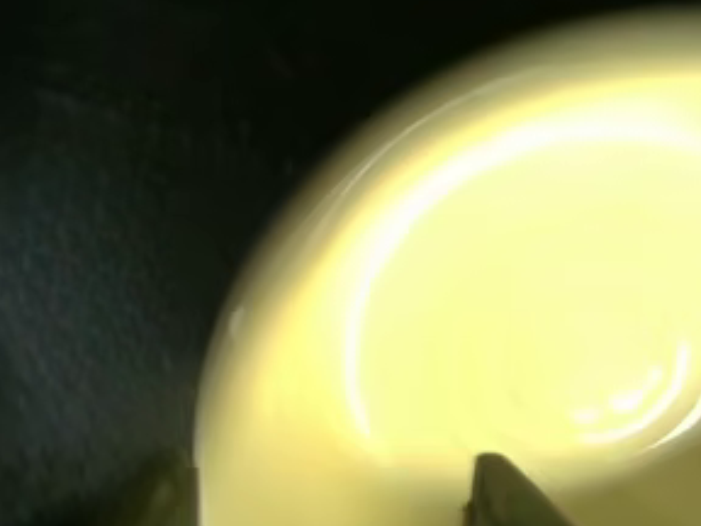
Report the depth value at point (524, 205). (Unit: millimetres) 126
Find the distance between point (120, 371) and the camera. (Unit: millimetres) 157
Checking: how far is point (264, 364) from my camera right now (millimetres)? 123
